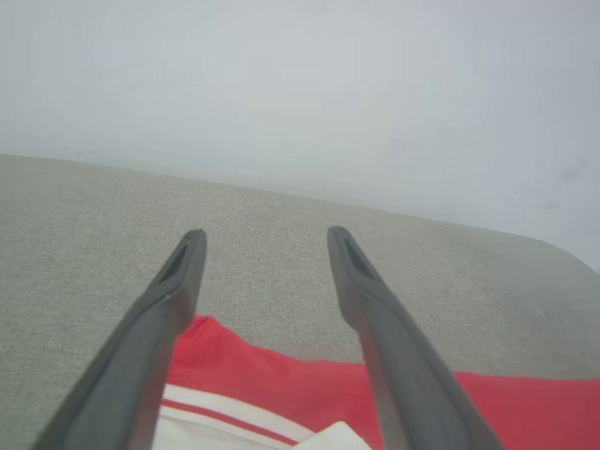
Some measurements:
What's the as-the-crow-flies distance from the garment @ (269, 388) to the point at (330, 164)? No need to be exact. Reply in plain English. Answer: approx 50 centimetres
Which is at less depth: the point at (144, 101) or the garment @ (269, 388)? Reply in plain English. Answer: The garment @ (269, 388) sits closer.
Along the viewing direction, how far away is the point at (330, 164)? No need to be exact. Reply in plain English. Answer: It's about 64 centimetres away.
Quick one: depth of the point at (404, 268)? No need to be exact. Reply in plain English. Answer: I'd say 38 centimetres.
